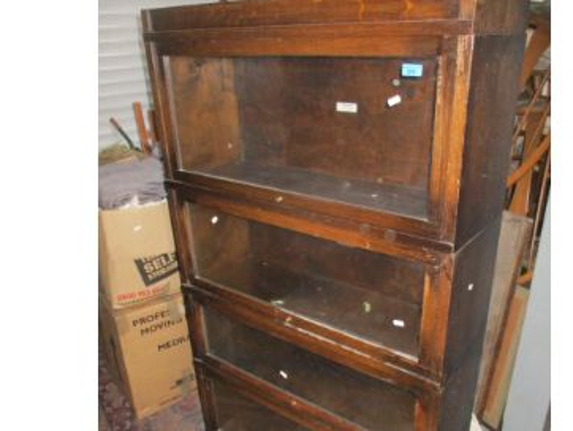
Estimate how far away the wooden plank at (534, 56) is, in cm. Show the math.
Endpoints: (541, 16), (522, 87)
True size ≈ 25.1 cm
Size in the image = √((541 − 522)² + (87 − 16)²) = 73 px
Focal length ≈ 490 px
Distance from the camera = focal length × true size ÷ size in the image = 490 × 25.1 ÷ 73 = 168.5 cm
